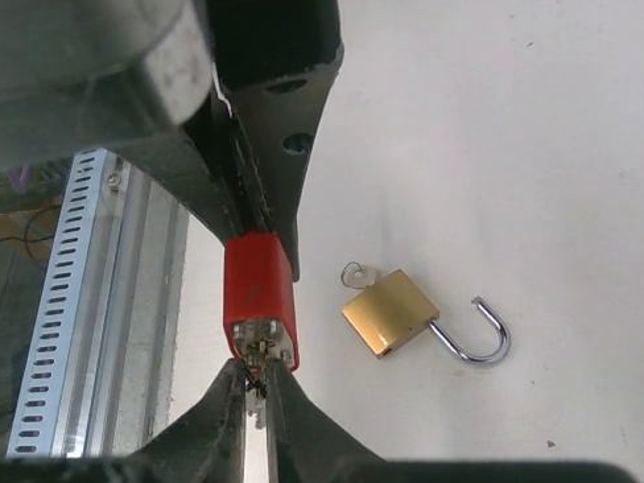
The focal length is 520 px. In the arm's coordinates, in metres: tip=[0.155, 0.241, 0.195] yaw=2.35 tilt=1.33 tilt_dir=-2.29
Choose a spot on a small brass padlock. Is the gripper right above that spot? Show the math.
Small brass padlock: pixel (393, 310)
Spot straight below the gripper: (340, 463)
Gap right in the picture ≈ 0.041 m
Gap up in the picture ≈ 0.089 m
Picture right, in the arm's axes = (cos(yaw), sin(yaw)) = (cos(2.35), sin(2.35)) = (-0.703, 0.711)
Picture up, in the arm's axes = (-sin(yaw), cos(yaw)) = (-0.711, -0.703)
Move = gap right × picture right + gap up × picture up = 0.041 × (-0.703, 0.711) + 0.089 × (-0.711, -0.703) = (-0.092, -0.033) m
New position = tip + move = (0.155, 0.241) + (-0.092, -0.033) = (0.063, 0.208) m
Distance to move = √((-0.092)² + (-0.033)²) = 0.098 m
Lined up (within 0.02 m)? 0.098 ≥ 0.02, so no
